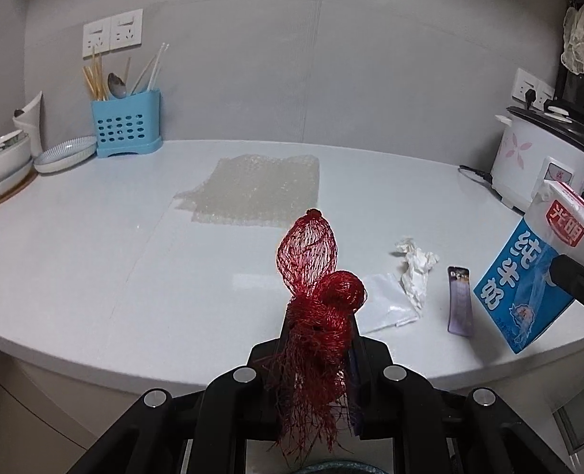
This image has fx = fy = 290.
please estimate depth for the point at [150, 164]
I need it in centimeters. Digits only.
49.6

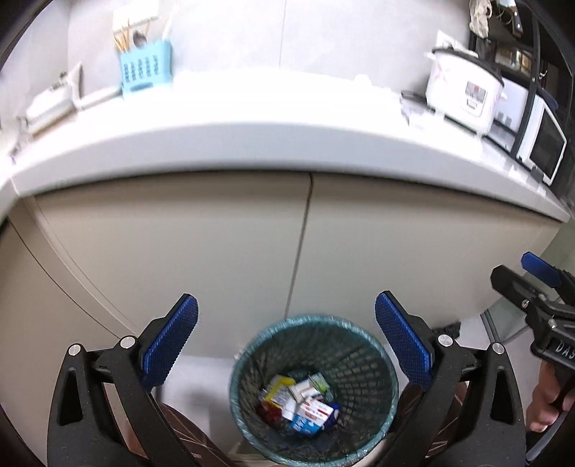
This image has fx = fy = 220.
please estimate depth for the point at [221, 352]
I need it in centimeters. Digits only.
59.2

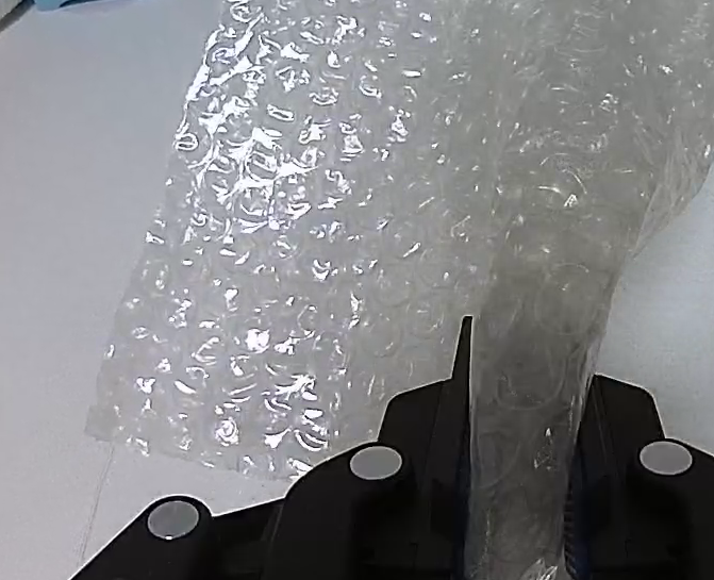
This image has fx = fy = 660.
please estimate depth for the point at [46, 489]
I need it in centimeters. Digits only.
22.1

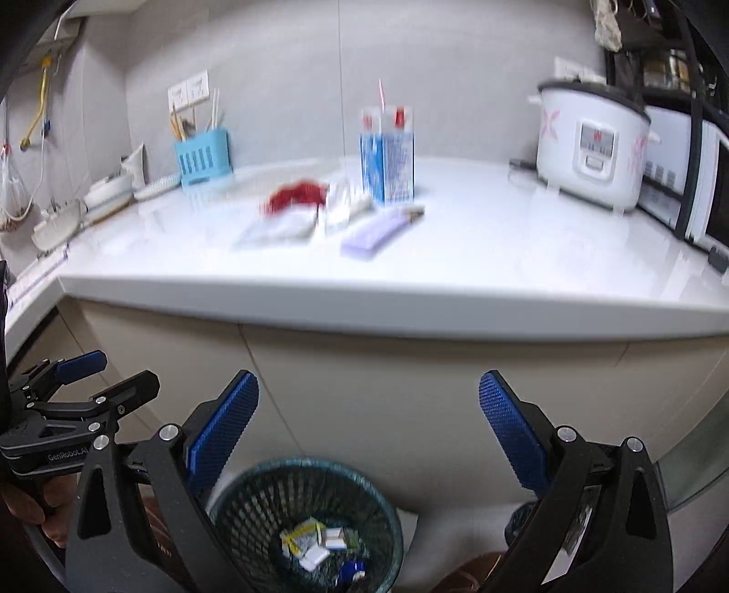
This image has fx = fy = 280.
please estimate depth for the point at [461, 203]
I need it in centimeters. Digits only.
30.3

